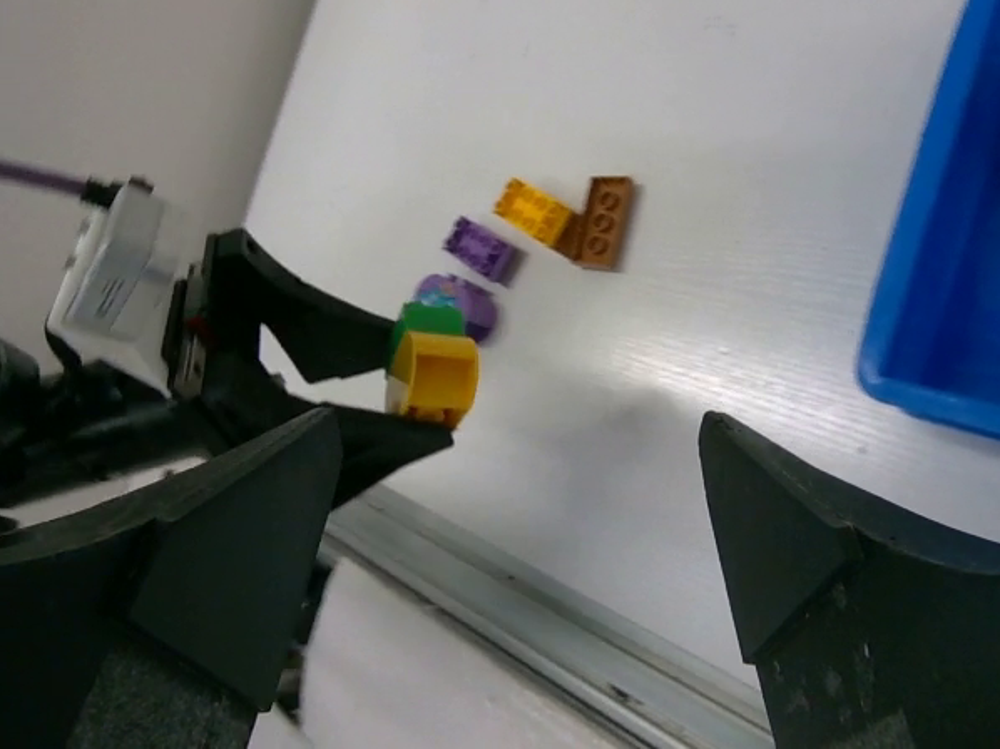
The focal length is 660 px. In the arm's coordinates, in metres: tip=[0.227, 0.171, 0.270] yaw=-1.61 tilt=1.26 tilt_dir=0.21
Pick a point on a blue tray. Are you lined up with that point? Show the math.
Blue tray: pixel (960, 348)
Where the gripper would land if lowered vertically: (829, 494)
Error right in the picture ≈ 0.069 m
Error up in the picture ≈ 0.067 m
Picture right, in the arm's axes = (cos(yaw), sin(yaw)) = (cos(-1.61), sin(-1.61)) = (-0.039, -0.999)
Picture up, in the arm's axes = (-sin(yaw), cos(yaw)) = (0.999, -0.039)
Move = error right · picture right + error up · picture up = 0.069 · (-0.039, -0.999) + 0.067 · (0.999, -0.039) = (0.064, -0.072) m
Target = tip + move = (0.227, 0.171) + (0.064, -0.072) = (0.291, 0.099) m
Length of the move = √(0.064² + (-0.072)²) = 0.096 m
Lined up (within 0.02 m)? 0.096 ≥ 0.02, so no
